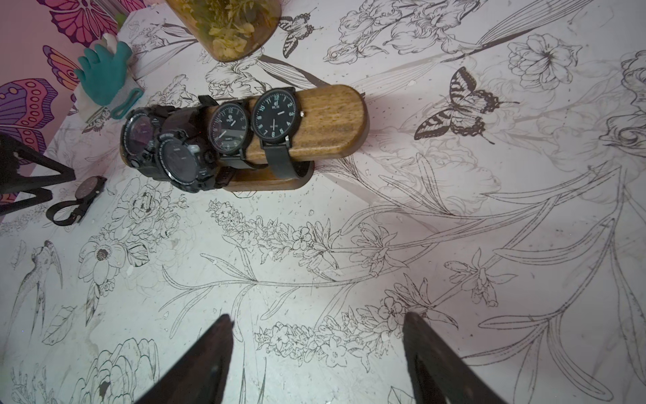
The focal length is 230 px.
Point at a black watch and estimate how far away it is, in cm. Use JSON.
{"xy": [91, 187], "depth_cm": 36.2}
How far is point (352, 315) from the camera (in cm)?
19.4
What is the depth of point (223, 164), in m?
0.20
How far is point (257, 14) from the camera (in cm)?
33.5
